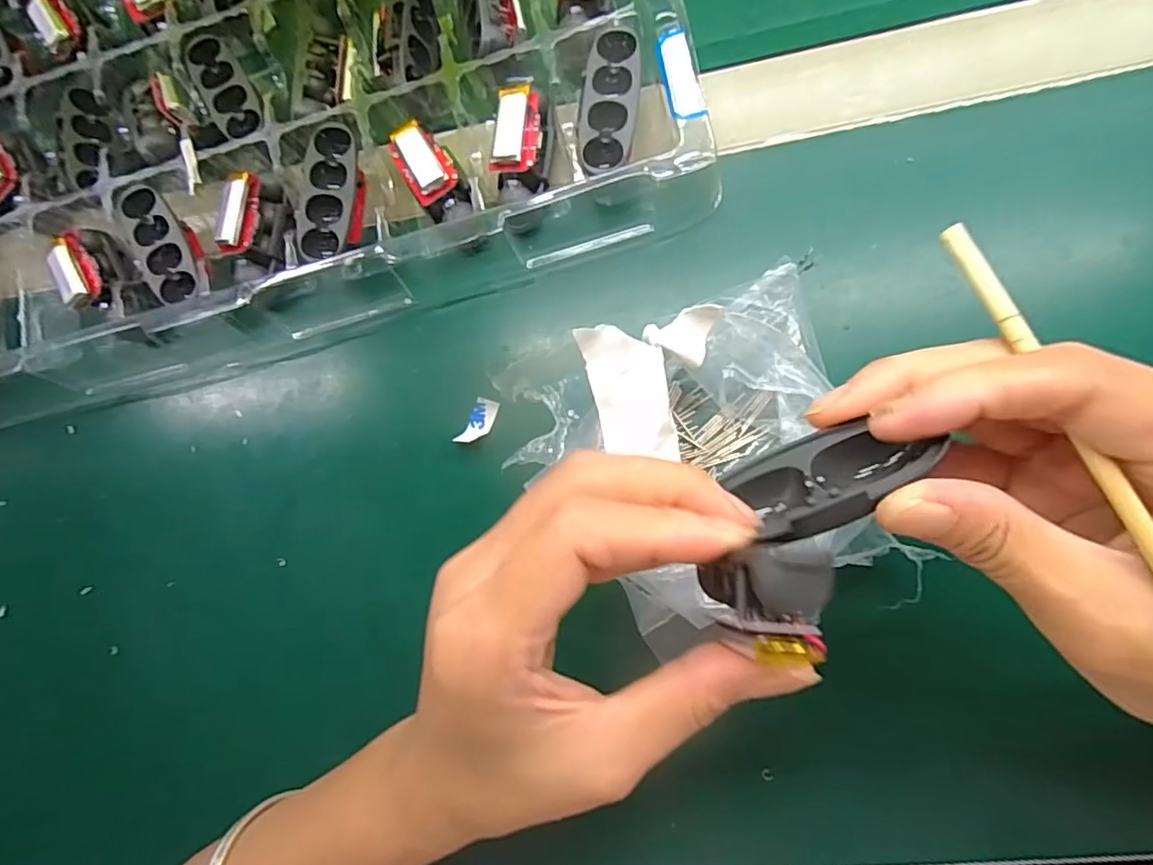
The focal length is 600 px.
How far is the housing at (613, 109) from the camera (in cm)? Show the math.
Edges: (620, 26), (600, 174)
True span ≈ 6.4 cm
Apparent span = √((620 − 600)² + (174 − 26)²) = 149 px
Distance = focal length × true span / apparent span = 600 × 6.4 / 149 = 25.8 cm
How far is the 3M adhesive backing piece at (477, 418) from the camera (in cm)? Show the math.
Edges: (492, 400), (466, 444)
True span ≈ 2.3 cm
Apparent span = √((492 − 466)² + (444 − 400)²) = 51 px
Distance = focal length × true span / apparent span = 600 × 2.3 / 51 = 27.1 cm
